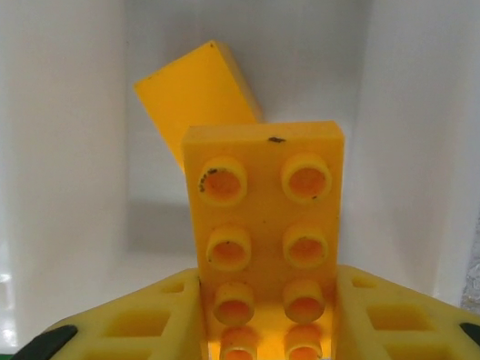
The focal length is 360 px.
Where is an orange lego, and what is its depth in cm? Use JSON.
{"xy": [265, 181], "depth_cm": 7.5}
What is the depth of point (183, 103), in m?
0.119
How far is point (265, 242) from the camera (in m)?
0.080
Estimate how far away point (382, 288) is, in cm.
7.7
